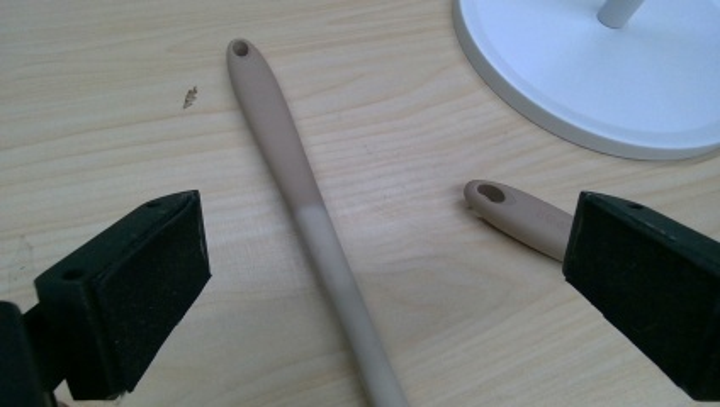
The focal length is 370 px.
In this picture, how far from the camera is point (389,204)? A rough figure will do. I'd estimate 19 cm.
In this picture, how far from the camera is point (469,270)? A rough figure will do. I'd estimate 18 cm.
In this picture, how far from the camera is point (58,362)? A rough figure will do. I'd estimate 6 cm.
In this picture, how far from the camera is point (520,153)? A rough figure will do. I'd estimate 21 cm.
